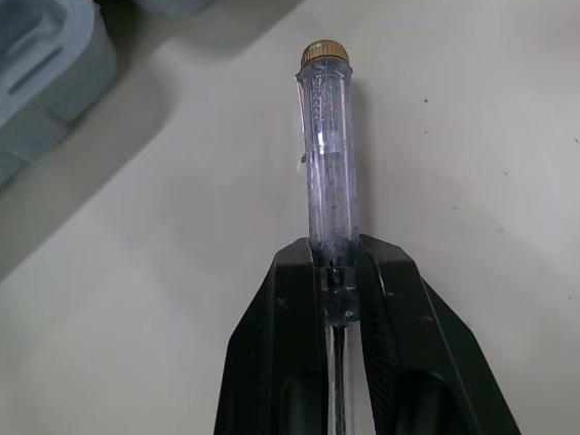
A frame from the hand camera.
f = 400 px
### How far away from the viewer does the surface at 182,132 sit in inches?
Approximately 4.2 in

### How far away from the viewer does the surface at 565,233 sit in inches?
Approximately 3.9 in

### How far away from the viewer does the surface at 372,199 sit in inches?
Approximately 3.9 in

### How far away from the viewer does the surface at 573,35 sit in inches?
Approximately 4.2 in

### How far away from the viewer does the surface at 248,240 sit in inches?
Approximately 3.9 in

